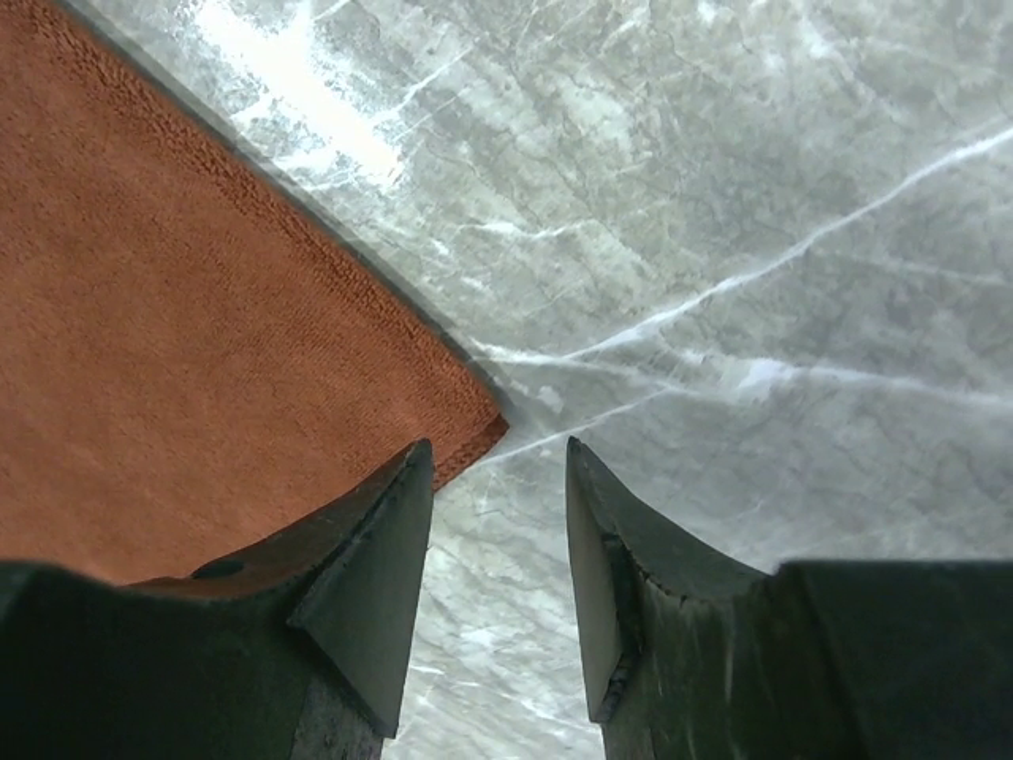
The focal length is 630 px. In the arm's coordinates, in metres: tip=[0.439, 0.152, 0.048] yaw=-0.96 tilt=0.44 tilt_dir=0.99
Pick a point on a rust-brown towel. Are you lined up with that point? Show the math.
Rust-brown towel: at (209, 371)
Going straight down, the gripper lands at: (521, 390)
Error right in the picture ≈ -0.094 m
Error up in the picture ≈ 0.001 m
Picture right, in the arm's axes = (cos(yaw), sin(yaw)) = (cos(-0.96), sin(-0.96)) = (0.574, -0.819)
Picture up, in the arm's axes = (-sin(yaw), cos(yaw)) = (0.819, 0.574)
Move = error right × picture right + error up × picture up = -0.094 × (0.574, -0.819) + 0.001 × (0.819, 0.574) = (-0.053, 0.078) m
New position = tip + move = (0.439, 0.152) + (-0.053, 0.078) = (0.386, 0.230) m
Distance to move = √((-0.053)² + 0.078²) = 0.094 m
Lined up (within 0.02 m)? 0.094 ≥ 0.02, so no
